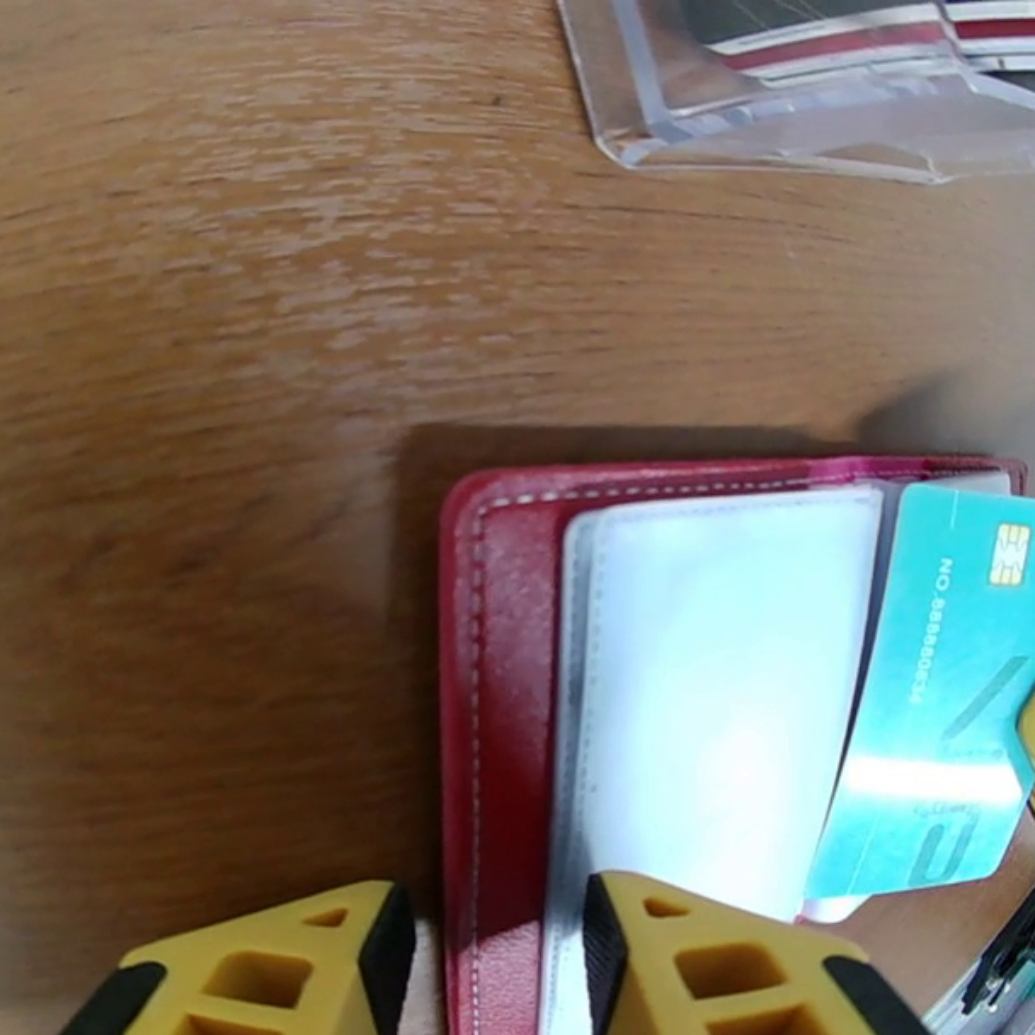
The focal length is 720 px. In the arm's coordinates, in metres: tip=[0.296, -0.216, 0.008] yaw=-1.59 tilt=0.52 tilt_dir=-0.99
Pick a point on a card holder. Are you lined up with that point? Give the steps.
Card holder: pixel (497, 683)
Where the gripper would land: (521, 888)
Gap right in the picture ≈ -0.005 m
Gap up in the picture ≈ 0.034 m
Picture right, in the arm's axes = (cos(yaw), sin(yaw)) = (cos(-1.59), sin(-1.59)) = (-0.019, -1.000)
Picture up, in the arm's axes = (-sin(yaw), cos(yaw)) = (1.000, -0.019)
Move = gap right * picture right + gap up * picture up = -0.005 * (-0.019, -1.000) + 0.034 * (1.000, -0.019) = (0.034, 0.004) m
Goal = tip + move = (0.296, -0.216) + (0.034, 0.004) = (0.330, -0.212) m
Distance to move = sqrt(0.034^2 + 0.004^2) = 0.034 m
Lined up (within 0.02 m)? 0.034 >= 0.02, so no
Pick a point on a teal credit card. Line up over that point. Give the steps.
Teal credit card: pixel (957, 683)
Where the gripper would land: (521, 888)
Gap right in the picture ≈ 0.074 m
Gap up in the picture ≈ 0.021 m
Picture right, in the arm's axes = (cos(yaw), sin(yaw)) = (cos(-1.59), sin(-1.59)) = (-0.019, -1.000)
Picture up, in the arm's axes = (-sin(yaw), cos(yaw)) = (1.000, -0.019)
Move = gap right * picture right + gap up * picture up = 0.074 * (-0.019, -1.000) + 0.021 * (1.000, -0.019) = (0.020, -0.074) m
Goal = tip + move = (0.296, -0.216) + (0.020, -0.074) = (0.316, -0.290) m
Distance to move = sqrt(0.020^2 + (-0.074)^2) = 0.077 m
Lined up already (within 0.02 m)? 0.077 >= 0.02, so no
